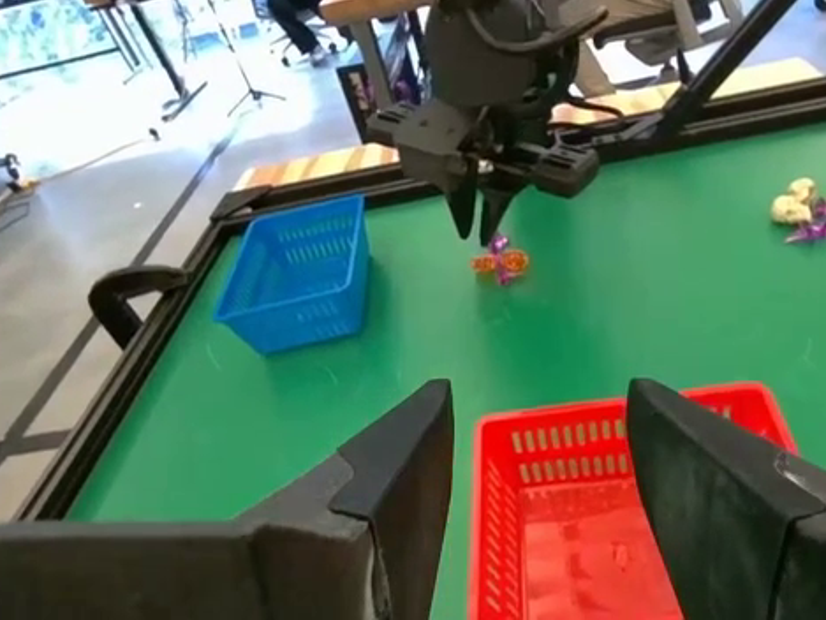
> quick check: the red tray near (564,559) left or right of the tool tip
From what I can see, right.
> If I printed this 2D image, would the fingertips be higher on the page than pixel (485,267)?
No.
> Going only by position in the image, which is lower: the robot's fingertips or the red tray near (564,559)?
In the image, the red tray near (564,559) appears lower than the robot's fingertips.
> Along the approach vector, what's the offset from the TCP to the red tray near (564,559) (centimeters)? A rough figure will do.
About 15 cm along the axis.
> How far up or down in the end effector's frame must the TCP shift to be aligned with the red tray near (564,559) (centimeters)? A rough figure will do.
Move the gripper 18 cm down.
